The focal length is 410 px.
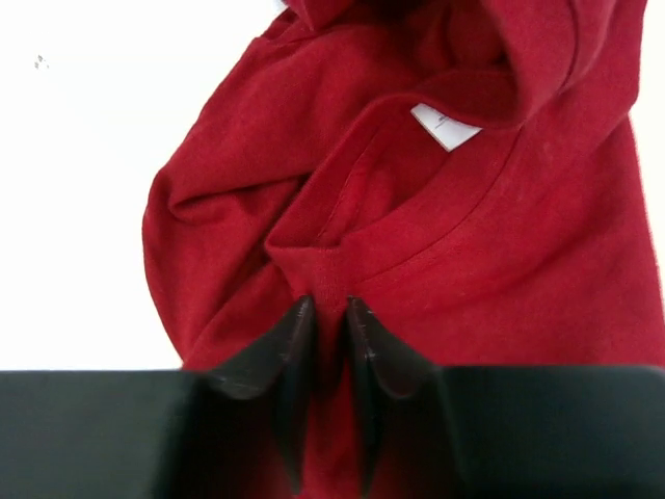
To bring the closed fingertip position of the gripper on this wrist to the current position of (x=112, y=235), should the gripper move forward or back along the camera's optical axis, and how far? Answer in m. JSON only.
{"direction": "forward", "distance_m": 0.025}

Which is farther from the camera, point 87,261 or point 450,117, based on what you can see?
point 87,261

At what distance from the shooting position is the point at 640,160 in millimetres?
179

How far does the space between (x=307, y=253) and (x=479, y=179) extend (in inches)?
2.67

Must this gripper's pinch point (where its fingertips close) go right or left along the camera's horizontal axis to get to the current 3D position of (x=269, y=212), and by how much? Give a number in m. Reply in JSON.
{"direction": "left", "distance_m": 0.022}

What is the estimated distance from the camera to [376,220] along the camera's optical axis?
0.493 ft

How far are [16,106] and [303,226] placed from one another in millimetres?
135

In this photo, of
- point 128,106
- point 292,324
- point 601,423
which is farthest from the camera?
point 128,106

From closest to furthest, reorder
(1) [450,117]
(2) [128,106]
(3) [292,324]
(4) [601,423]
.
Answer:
(4) [601,423] → (3) [292,324] → (1) [450,117] → (2) [128,106]

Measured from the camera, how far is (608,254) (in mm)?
152

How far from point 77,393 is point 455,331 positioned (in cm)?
14.2

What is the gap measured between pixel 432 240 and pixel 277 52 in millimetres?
91

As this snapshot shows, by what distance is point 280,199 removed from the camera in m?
0.155

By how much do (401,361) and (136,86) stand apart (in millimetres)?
159

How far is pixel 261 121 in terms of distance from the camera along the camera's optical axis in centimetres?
14.5

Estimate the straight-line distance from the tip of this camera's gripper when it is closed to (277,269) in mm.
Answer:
23

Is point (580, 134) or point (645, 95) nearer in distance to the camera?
point (580, 134)

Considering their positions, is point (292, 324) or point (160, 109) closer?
point (292, 324)

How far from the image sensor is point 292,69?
14.7 cm

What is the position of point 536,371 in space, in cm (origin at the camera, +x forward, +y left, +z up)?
(3.4, -1.8, -1.0)

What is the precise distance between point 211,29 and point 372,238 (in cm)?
11.3

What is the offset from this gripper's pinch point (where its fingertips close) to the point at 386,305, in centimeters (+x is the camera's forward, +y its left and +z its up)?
(0.4, -2.1, -0.1)

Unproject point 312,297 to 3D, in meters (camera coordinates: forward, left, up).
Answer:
(0.142, 0.006, -0.017)

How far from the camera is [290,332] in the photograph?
10.5cm

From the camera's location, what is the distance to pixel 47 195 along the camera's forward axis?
17.3 cm

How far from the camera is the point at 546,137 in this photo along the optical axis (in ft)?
0.485

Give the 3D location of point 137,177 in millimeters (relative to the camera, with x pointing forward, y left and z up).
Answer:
(174, 82, 30)
